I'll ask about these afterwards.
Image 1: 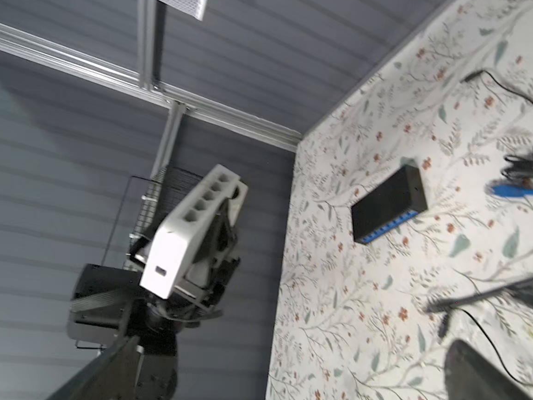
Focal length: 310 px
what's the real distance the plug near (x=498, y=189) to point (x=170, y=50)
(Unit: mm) 715 mm.
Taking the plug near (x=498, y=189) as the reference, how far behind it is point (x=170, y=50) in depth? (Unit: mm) 427 mm.
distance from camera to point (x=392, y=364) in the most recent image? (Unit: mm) 422 mm.
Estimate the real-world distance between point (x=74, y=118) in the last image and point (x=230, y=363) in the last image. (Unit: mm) 685 mm.
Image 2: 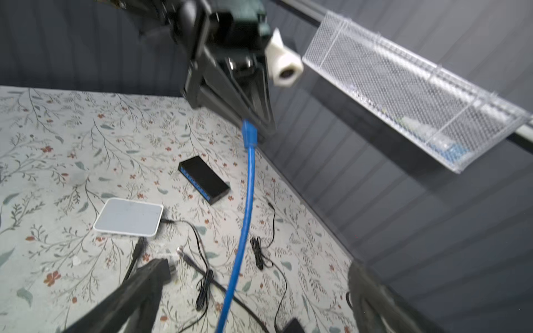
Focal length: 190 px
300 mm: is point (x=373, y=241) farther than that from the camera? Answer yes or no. Yes.
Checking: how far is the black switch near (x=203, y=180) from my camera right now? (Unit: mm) 503 mm.
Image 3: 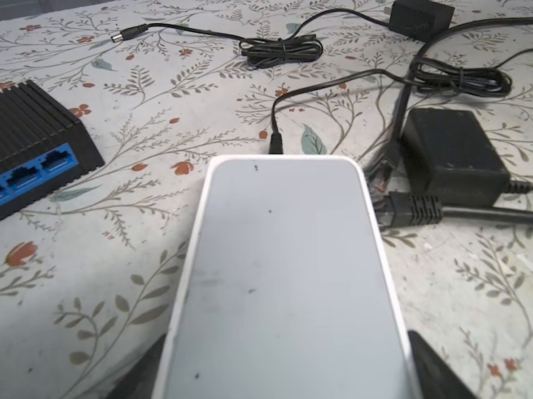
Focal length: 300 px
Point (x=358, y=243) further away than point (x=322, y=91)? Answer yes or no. No.
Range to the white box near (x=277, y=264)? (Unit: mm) 102 mm.
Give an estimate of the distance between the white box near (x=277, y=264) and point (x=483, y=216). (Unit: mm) 100 mm.
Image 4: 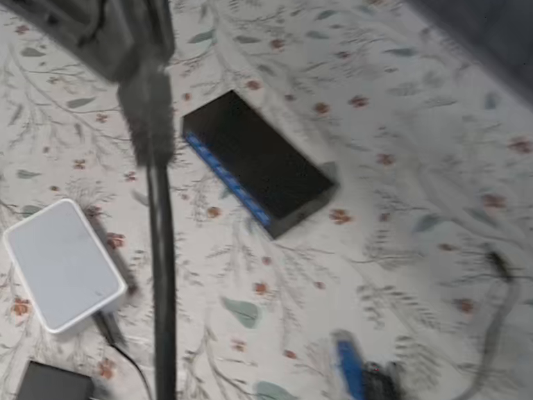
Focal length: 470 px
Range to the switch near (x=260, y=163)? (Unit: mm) 438 mm.
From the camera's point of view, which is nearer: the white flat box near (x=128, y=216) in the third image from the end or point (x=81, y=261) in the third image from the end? Point (x=81, y=261) in the third image from the end.
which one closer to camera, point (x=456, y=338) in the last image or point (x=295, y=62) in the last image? Point (x=456, y=338) in the last image.
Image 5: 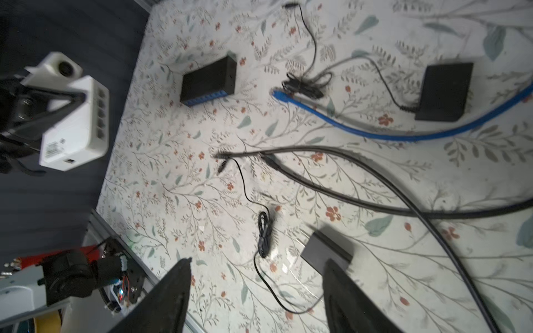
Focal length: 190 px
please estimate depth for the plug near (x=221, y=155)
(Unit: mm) 352 mm.
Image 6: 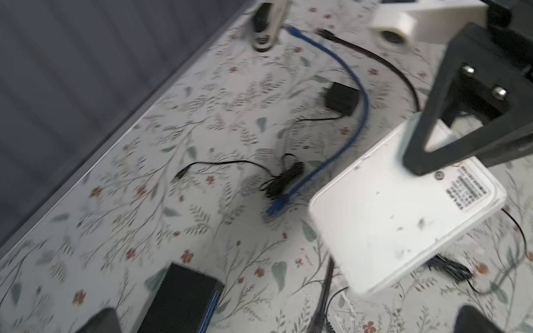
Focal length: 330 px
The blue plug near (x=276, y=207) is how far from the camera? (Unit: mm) 460 mm.
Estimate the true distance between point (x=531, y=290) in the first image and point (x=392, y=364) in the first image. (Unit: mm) 206 mm.
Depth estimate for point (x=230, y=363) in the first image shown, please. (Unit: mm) 811 mm.
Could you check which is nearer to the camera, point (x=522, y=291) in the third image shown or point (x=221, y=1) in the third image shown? Point (x=522, y=291) in the third image shown.
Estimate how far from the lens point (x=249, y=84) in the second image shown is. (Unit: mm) 192 mm.
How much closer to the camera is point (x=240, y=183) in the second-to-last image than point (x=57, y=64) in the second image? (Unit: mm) 207 mm.
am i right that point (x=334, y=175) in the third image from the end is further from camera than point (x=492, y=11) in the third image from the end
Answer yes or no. No.
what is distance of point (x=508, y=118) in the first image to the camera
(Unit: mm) 328 mm.
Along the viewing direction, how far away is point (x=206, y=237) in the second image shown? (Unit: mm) 428 mm.
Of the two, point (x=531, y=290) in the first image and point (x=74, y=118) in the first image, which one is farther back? Point (x=74, y=118) in the first image.
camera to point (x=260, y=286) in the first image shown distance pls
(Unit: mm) 872 mm.
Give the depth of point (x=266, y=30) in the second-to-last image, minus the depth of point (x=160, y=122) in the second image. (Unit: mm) -274 mm.
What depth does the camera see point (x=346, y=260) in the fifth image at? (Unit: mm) 206 mm.
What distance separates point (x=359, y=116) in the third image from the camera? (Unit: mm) 198 mm.
